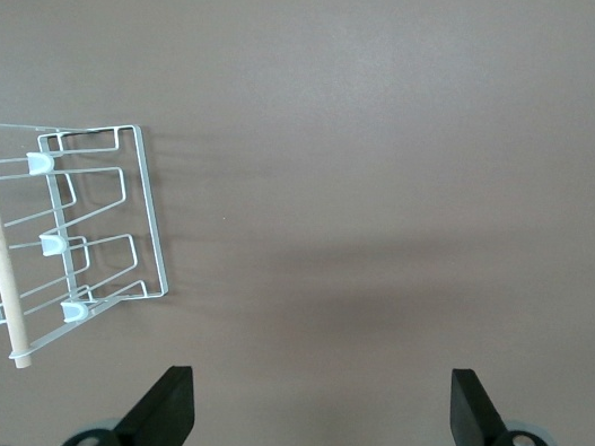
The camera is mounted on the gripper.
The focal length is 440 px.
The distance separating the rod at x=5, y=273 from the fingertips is 41.0 centimeters.
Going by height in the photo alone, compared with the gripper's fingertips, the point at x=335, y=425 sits lower.
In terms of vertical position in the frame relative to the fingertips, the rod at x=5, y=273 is further up.
